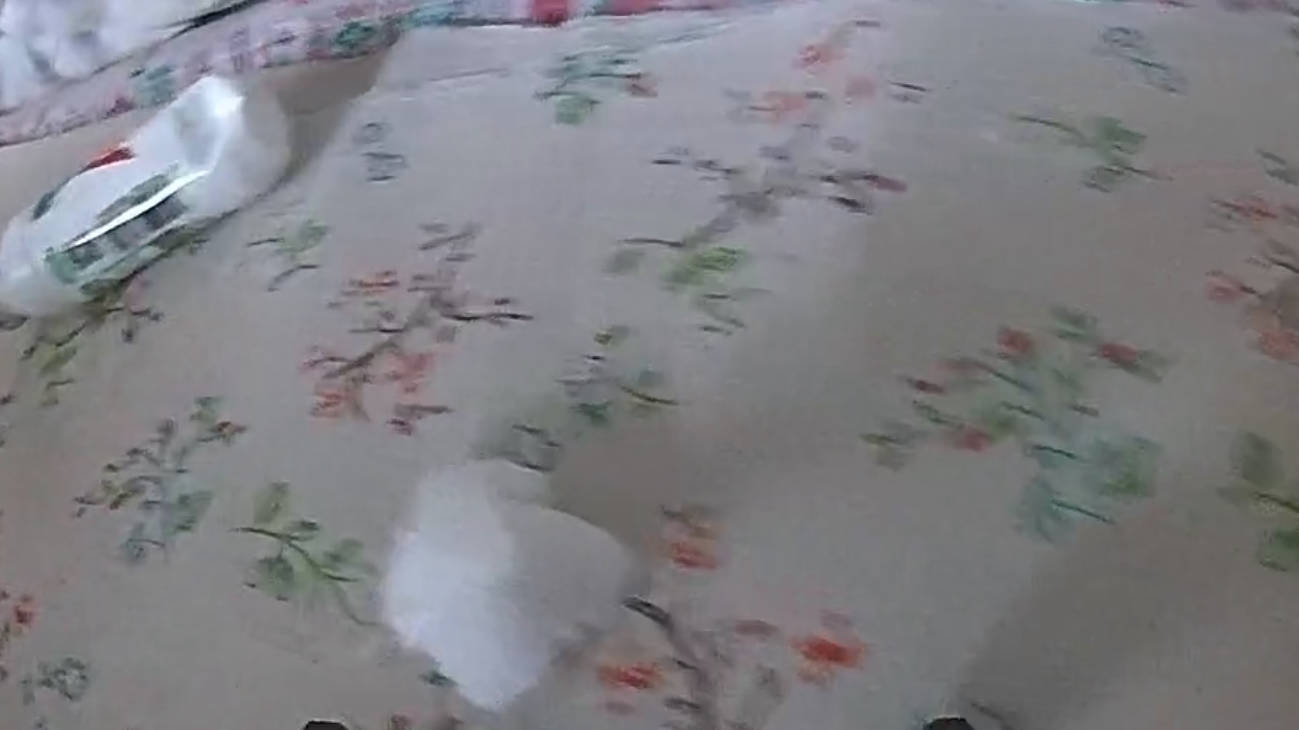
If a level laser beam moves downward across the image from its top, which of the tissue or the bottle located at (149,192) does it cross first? the bottle
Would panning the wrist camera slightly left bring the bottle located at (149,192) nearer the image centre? yes
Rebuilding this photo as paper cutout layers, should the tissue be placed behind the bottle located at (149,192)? no
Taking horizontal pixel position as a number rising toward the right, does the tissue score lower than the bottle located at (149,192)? no
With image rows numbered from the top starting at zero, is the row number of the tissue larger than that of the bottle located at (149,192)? yes
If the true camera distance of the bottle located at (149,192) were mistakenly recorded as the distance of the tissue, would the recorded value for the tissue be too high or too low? too high
